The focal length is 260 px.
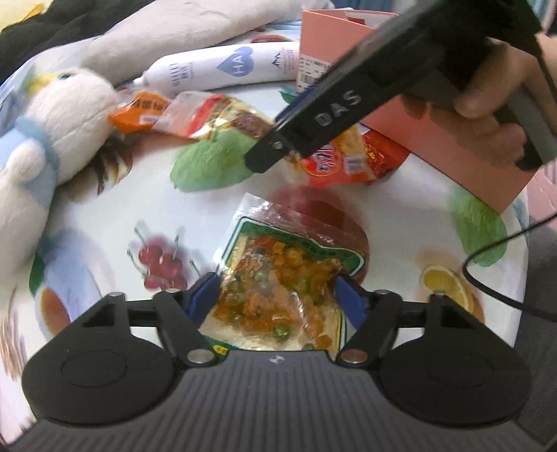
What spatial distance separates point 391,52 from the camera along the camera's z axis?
0.237 feet

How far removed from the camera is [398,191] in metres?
0.23

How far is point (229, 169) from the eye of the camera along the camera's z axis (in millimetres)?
223

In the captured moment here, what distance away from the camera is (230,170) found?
0.22 meters

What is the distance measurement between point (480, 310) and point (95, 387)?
24.8cm

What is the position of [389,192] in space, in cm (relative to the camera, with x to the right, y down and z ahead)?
(10.4, -2.4, 22.4)

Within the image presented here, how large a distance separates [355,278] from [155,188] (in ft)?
0.58

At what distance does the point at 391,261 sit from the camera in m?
0.18

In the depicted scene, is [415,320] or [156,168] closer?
[415,320]

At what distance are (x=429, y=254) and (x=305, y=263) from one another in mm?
114

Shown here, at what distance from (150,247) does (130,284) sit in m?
0.03

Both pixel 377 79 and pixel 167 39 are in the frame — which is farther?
pixel 167 39

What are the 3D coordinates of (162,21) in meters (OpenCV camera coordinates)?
(-0.212, -0.366, 0.342)

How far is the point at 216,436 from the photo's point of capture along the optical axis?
0.113 ft

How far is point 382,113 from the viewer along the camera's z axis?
0.26m

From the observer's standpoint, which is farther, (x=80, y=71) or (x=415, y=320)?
(x=80, y=71)

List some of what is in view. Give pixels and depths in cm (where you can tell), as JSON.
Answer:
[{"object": "black cable", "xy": [492, 293]}, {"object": "red packet", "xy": [348, 160]}, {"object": "salmon-pink box", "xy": [435, 139], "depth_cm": 23.4}, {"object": "fruit-print tablecloth", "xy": [139, 195], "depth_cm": 19.9}]

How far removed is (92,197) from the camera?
0.634 feet
